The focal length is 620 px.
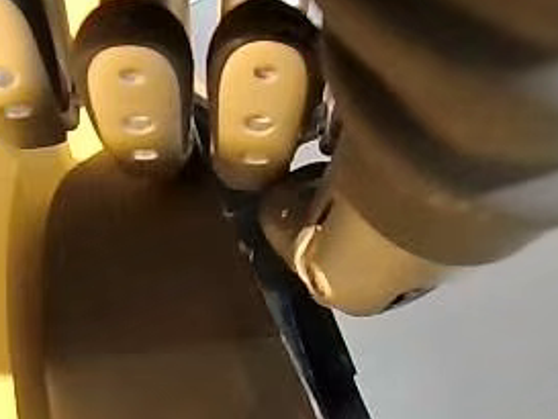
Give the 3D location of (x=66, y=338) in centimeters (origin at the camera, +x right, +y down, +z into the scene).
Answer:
(-3.7, 2.3, 10.4)

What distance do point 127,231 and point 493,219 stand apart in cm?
7.1

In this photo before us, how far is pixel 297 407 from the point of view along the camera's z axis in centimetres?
9.6

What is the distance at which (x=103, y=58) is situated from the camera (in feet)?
0.310

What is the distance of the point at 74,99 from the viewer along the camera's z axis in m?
0.102

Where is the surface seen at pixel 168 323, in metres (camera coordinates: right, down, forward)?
(-0.019, 0.020, 0.105)

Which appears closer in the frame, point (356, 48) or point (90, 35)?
point (356, 48)

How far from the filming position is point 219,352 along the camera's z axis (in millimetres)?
102

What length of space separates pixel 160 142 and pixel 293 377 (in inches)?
1.91

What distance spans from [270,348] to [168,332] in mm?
18

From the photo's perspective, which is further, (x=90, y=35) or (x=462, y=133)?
(x=90, y=35)

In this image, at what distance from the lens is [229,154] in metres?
0.109

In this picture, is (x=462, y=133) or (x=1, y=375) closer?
(x=462, y=133)

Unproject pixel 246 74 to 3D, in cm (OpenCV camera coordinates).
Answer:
(-0.5, -2.1, 9.5)

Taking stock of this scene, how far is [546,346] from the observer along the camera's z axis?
2.201ft

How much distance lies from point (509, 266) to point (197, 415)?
66.5cm

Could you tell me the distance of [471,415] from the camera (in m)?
0.660

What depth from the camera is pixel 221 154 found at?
0.110 metres

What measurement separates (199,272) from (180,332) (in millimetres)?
11

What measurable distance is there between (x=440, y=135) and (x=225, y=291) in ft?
0.187

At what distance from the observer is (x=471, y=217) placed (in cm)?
6.7
